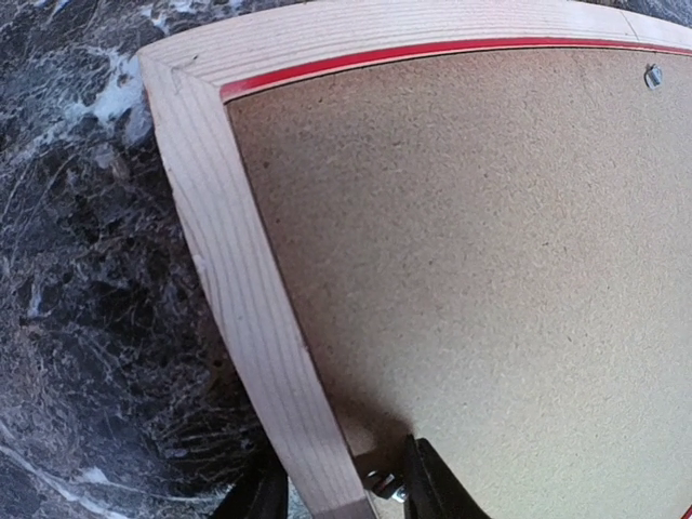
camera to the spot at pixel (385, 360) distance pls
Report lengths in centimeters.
around 9.2 centimetres

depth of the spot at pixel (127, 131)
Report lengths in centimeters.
around 8.0 centimetres

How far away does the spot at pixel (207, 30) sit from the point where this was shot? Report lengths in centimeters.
around 7.3 centimetres

